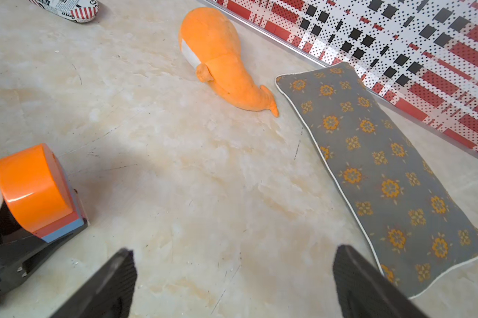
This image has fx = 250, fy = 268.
### Teleop check — nudging the hand 390mm forward, would it still be short of the grey flowered cushion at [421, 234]? Reply YES or NO.
NO

### pointing at the orange plush whale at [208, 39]: required horizontal and vertical move
Left: 42mm, then up: 28mm

### What's the distance from my viewpoint to the orange plush whale?
409mm

### Tell me whether the jaws would still fall short of the orange cap once pushed 46mm along their axis. Reply YES or NO.
YES

### left or right to line up w/ the orange cap?
Left

